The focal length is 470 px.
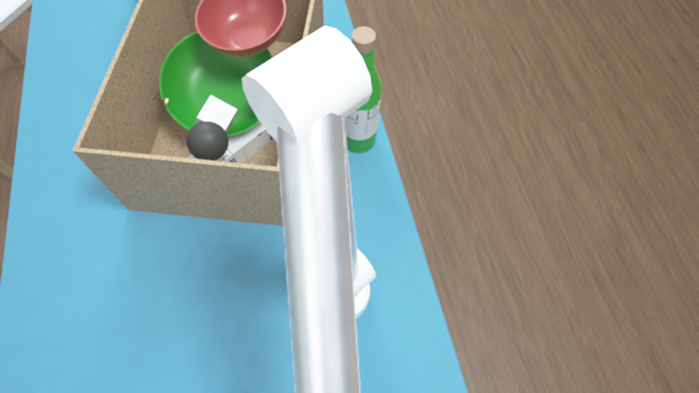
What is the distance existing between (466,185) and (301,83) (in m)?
1.346

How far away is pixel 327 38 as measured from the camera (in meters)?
0.301

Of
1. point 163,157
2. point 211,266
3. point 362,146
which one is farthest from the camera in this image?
point 362,146

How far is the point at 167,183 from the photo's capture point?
0.638 metres

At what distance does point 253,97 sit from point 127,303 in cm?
48.7

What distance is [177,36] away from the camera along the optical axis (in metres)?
0.838

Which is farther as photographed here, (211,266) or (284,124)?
(211,266)

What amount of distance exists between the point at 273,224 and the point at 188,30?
428mm

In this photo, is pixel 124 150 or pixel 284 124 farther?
pixel 124 150

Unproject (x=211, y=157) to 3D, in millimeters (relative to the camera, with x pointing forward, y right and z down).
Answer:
(648, -190, -54)

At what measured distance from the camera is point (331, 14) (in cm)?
93.7

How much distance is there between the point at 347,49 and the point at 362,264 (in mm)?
331

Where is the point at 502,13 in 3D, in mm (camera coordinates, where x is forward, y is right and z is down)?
(1936, 625, -749)

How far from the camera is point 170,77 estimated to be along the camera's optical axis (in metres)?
0.748

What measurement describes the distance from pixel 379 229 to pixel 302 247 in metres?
0.431

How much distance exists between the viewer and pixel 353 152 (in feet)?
2.588

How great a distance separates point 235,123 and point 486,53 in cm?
136.4

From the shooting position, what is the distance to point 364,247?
0.713 meters

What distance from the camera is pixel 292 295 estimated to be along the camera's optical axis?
312mm

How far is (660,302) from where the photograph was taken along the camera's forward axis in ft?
4.574

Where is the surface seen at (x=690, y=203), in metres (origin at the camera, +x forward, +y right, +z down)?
(1.546, 1.114, 0.024)

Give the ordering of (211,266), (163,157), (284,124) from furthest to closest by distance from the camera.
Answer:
(211,266) > (163,157) > (284,124)
